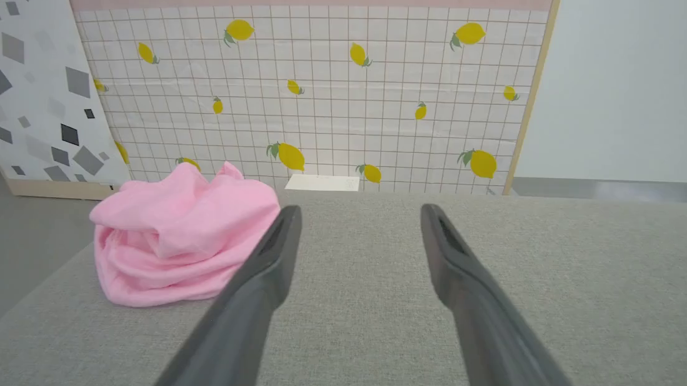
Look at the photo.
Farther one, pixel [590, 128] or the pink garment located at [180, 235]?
pixel [590, 128]
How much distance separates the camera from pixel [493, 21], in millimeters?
742
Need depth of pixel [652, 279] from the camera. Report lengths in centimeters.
28.0
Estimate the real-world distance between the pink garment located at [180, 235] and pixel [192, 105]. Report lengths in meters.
0.793
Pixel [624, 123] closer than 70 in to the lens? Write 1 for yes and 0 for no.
1
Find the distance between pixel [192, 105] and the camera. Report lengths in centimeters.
91.5
